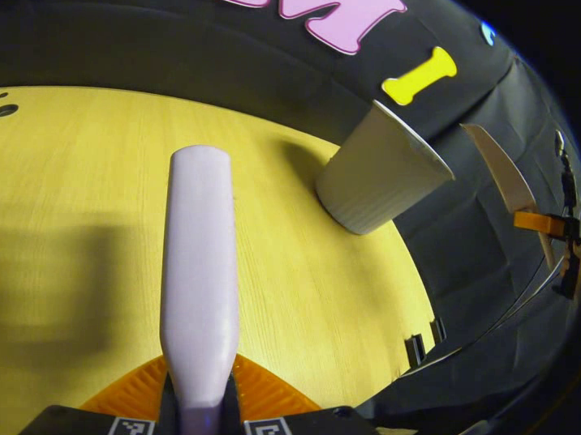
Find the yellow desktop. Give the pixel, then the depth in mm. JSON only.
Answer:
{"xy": [23, 208], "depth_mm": 184}

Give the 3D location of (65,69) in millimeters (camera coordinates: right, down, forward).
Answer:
(-420, -389, 306)

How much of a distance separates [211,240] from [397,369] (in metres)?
0.504

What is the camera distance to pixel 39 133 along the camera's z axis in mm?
252

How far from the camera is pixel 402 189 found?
0.444m

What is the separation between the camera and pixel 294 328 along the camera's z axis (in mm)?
320

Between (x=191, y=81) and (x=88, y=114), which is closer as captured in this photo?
(x=88, y=114)

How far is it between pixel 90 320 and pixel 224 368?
0.619ft

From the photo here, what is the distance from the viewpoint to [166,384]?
0.279 feet

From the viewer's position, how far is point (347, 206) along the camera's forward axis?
0.510 meters

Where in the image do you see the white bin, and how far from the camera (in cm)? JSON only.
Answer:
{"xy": [380, 179], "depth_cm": 45.0}

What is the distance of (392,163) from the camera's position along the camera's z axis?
1.391 feet

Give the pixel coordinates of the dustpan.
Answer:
[498, 168]

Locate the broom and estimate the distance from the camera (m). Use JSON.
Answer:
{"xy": [200, 264], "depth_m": 0.105}

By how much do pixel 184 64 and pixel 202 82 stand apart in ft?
0.229

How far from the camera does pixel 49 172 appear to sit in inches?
9.18

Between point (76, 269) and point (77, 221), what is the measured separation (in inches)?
2.81

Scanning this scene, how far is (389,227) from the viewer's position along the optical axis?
71.9cm

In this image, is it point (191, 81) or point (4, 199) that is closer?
point (4, 199)

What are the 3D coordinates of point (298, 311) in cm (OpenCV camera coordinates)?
(1.8, 14.6, 34.2)

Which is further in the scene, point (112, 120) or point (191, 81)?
point (191, 81)
